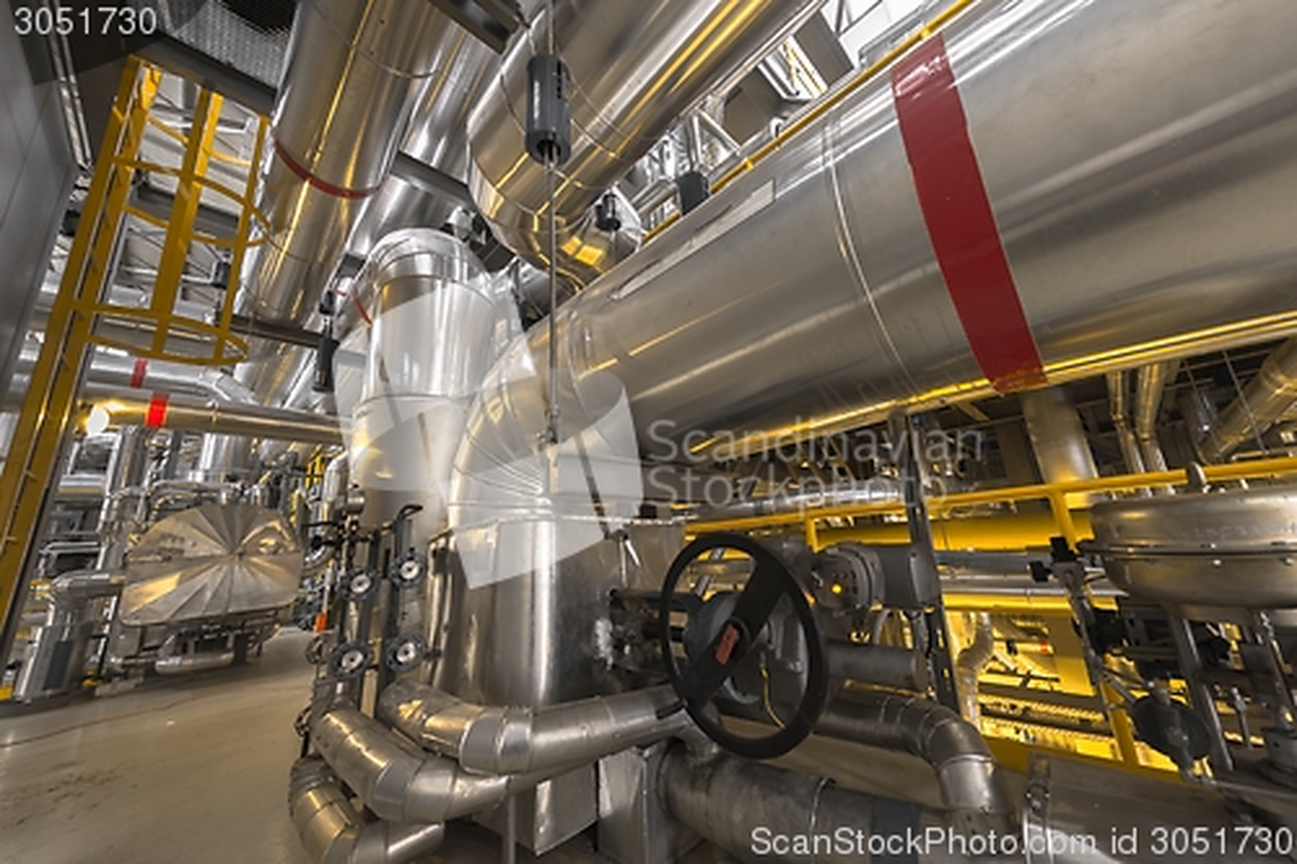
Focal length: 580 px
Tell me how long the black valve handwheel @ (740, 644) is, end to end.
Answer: 0.51 m
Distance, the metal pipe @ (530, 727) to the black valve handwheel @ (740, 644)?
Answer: 0.52 m
